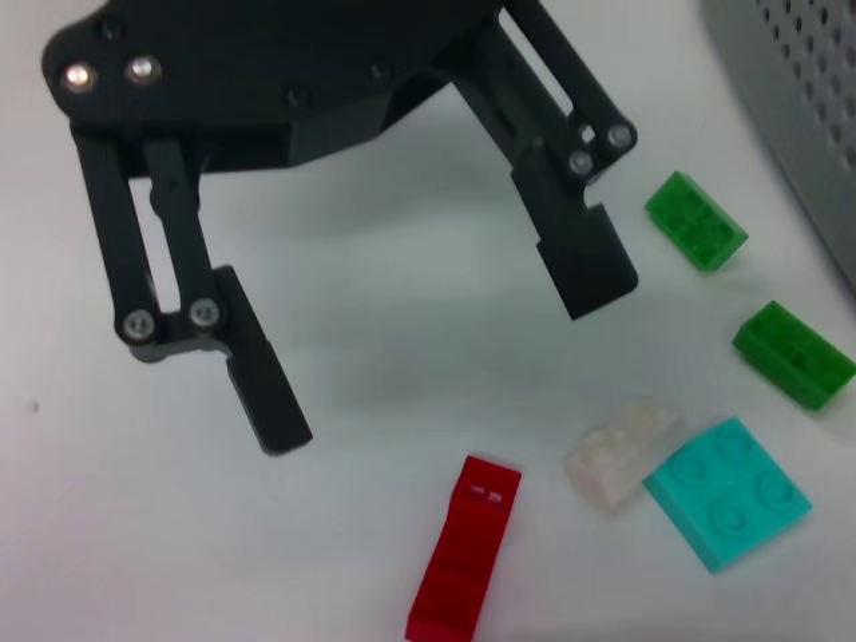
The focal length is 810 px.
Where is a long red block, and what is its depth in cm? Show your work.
Location: (467, 549)
Endpoints: (434, 546), (493, 564)
Apparent span = sqrt((493 - 434)^2 + (564 - 546)^2) = 62 px
Actual span ≈ 1.5 cm
Depth = focal length * actual span / apparent span = 810 * 1.5 / 62 = 19.6 cm
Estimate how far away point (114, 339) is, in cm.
24.5
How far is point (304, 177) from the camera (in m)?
0.287
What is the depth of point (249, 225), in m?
0.274
